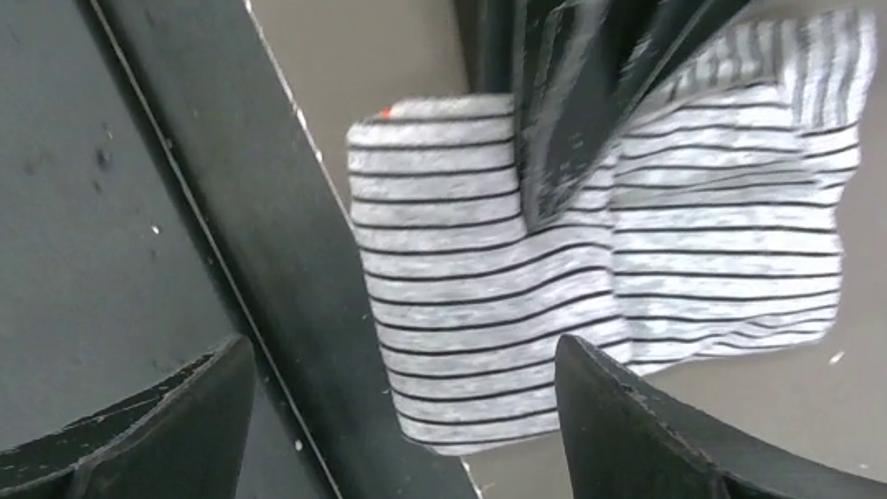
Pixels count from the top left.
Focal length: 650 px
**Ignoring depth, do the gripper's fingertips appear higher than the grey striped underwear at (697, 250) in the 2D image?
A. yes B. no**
B

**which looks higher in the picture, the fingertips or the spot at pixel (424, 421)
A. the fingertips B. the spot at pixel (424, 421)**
A

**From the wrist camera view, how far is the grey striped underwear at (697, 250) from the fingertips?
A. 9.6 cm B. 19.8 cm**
A

